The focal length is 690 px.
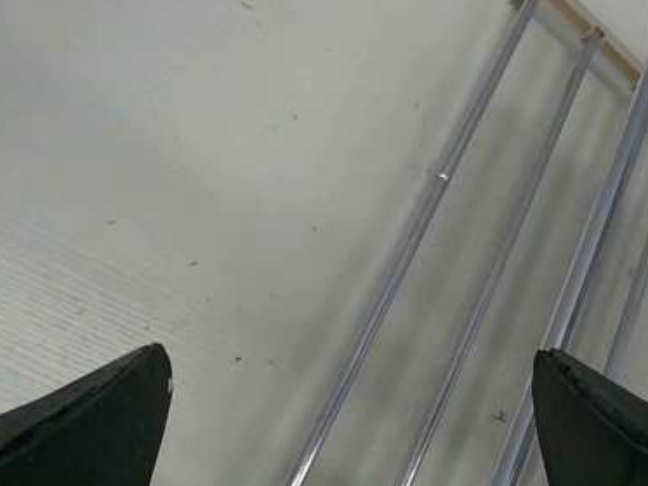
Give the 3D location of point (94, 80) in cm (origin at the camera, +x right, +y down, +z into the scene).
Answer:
(-12.1, -8.5, 37.6)

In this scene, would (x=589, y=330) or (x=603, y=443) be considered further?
(x=589, y=330)

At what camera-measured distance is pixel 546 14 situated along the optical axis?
0.526 metres

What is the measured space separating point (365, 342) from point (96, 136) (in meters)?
0.186

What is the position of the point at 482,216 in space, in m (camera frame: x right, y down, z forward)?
(0.108, -0.018, 0.461)

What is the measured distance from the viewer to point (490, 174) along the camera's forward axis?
18.58 inches

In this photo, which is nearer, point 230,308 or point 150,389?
point 150,389

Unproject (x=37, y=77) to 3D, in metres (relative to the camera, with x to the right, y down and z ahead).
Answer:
(-0.146, -0.084, 0.364)

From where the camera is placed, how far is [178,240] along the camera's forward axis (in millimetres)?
373

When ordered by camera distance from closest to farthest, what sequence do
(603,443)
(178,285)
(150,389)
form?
1. (603,443)
2. (150,389)
3. (178,285)

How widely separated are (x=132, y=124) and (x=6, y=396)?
153mm

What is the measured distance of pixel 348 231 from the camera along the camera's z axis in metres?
0.416

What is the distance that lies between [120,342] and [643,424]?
0.295 metres

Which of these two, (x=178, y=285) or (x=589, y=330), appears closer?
(x=178, y=285)

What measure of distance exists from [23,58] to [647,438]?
359 mm

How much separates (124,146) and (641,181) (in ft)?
1.303

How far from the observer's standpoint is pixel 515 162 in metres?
0.484

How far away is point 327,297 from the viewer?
40.0 cm

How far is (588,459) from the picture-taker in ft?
0.353

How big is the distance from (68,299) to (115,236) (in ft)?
0.130

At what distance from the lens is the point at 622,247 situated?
1.679 feet

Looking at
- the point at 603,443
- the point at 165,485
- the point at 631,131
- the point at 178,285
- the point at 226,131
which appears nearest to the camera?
the point at 603,443

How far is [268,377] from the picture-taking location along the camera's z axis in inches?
14.76
